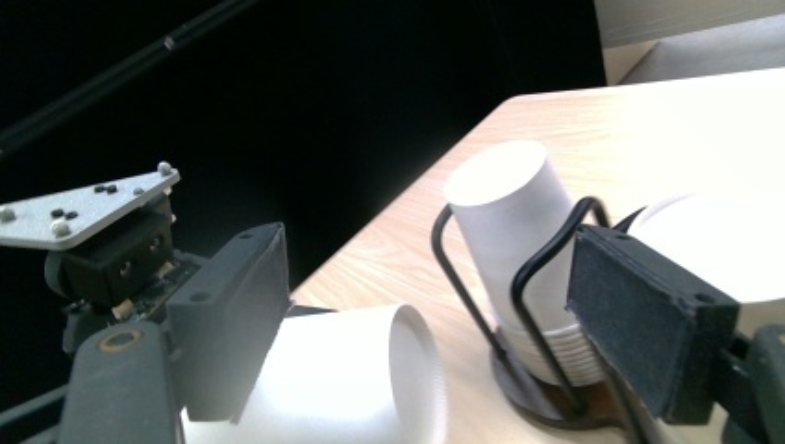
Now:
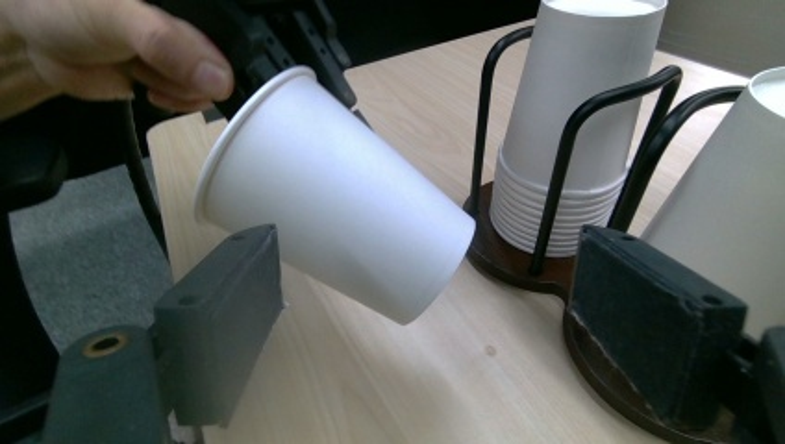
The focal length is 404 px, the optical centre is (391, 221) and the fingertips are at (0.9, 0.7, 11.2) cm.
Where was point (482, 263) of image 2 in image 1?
[529, 413]
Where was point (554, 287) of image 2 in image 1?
[610, 420]
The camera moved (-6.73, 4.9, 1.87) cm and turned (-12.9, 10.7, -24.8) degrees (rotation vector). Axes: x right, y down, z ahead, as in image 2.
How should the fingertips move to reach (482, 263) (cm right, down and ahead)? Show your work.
Same point in image 1: (529, 413)
Lens distortion: small
Corrected for the turn = (529, 413) rotated by (12.9, -10.7, 24.8) degrees = (379, 329)
Parallax in x = 379 - 482 = -103 px
Pixels from centre = 379 - 391 = -12 px
Depth = (focal length * move right - pixels from centre * move ahead) / parallax = (404 * (-6.73) - (-12) * 1.87) / (-103) = (-2718.92 - (-22.44)) / (-103) = -2696.48 / (-103) = 26.2 cm
Right of the camera = (x - centre x) * depth / focal length = (482 - 391) * 26.2 / 404 = 5.9 cm
Down from the camera = (y - centre y) * depth / focal length = (263 - 221) * 26.2 / 404 = 2.7 cm
From the fingertips = (right, down, depth) - fingertips = (5.9, 2.7, 26.2) - (0.9, 0.7, 11.2) = (5.0, 2.0, 15.0) cm
Between the fingers? no
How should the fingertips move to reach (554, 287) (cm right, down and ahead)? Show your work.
Same point in image 1: (610, 420)
Lens distortion: small
Corrected for the turn = (610, 420) rotated by (12.9, -10.7, 24.8) degrees = (439, 357)
Parallax in x = 439 - 554 = -115 px
Pixels from centre = 439 - 391 = 48 px
Depth = (focal length * move right - pixels from centre * move ahead) / parallax = (404 * (-6.73) - 48 * 1.87) / (-115) = (-2718.92 - 89.76) / (-115) = -2808.68 / (-115) = 24.4 cm
Right of the camera = (x - centre x) * depth / focal length = (554 - 391) * 24.4 / 404 = 9.8 cm
Down from the camera = (y - centre y) * depth / focal length = (287 - 221) * 24.4 / 404 = 4.0 cm
From the fingertips = (right, down, depth) - fingertips = (9.8, 4.0, 24.4) - (0.9, 0.7, 11.2) = (8.9, 3.3, 13.2) cm
Between the fingers? no
